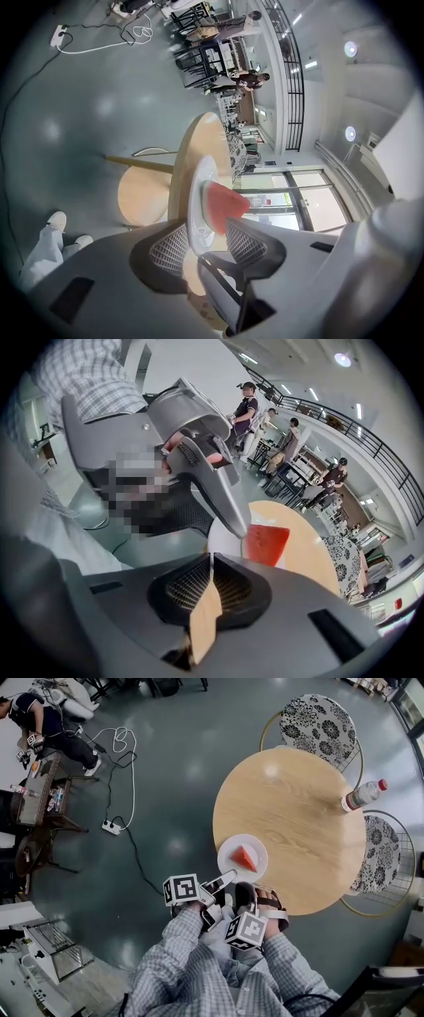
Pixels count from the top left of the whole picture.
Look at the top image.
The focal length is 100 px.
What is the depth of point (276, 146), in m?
3.676
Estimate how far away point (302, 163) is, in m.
2.927
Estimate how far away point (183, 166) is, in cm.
12.0
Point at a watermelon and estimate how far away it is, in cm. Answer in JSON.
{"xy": [221, 205], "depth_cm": 12.6}
